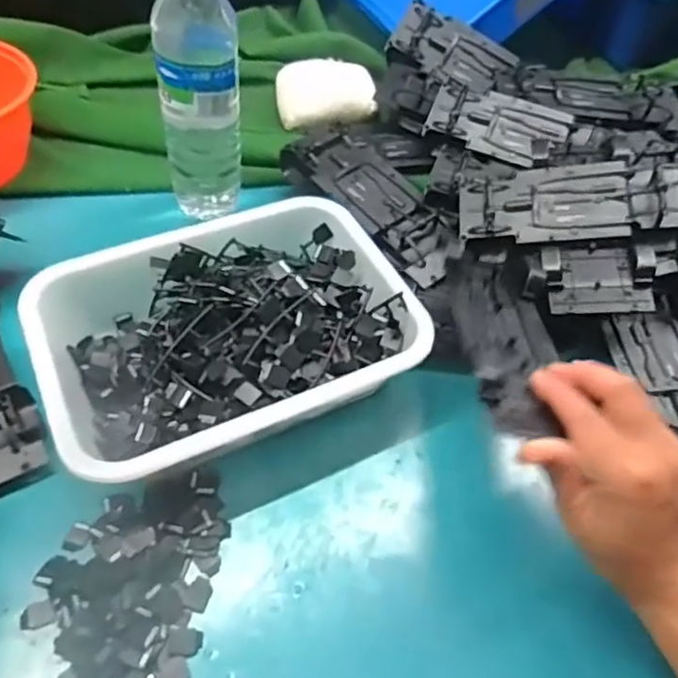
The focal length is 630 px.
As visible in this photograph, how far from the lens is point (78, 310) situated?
0.462 m

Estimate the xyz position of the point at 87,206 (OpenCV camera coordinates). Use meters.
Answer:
(-0.225, -0.118, 0.568)

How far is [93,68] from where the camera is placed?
2.223ft

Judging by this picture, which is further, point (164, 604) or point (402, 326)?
point (402, 326)

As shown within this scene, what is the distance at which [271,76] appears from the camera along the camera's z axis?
68.7 cm

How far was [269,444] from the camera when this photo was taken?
434 mm

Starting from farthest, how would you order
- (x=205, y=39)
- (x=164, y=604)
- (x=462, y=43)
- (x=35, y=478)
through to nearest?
(x=462, y=43), (x=205, y=39), (x=35, y=478), (x=164, y=604)

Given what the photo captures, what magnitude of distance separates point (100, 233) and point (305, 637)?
0.377 metres

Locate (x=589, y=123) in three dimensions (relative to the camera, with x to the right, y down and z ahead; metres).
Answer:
(0.233, -0.201, 0.580)

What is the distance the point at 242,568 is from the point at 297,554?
0.112 feet

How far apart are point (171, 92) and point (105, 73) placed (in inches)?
10.41

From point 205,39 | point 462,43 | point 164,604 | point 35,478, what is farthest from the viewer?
point 462,43

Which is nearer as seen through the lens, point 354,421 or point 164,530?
point 164,530

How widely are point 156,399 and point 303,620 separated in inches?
6.71

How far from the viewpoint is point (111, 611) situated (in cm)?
34.4

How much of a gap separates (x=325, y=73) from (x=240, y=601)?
538mm

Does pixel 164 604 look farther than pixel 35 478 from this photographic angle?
No

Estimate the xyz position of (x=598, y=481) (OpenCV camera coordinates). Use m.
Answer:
(0.132, 0.072, 0.312)

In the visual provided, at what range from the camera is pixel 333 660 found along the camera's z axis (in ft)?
1.144

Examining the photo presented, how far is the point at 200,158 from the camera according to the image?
0.526 meters

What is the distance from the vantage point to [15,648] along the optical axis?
0.346 meters

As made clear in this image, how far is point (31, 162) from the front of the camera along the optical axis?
0.599 meters

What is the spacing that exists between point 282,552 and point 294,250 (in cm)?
24.1
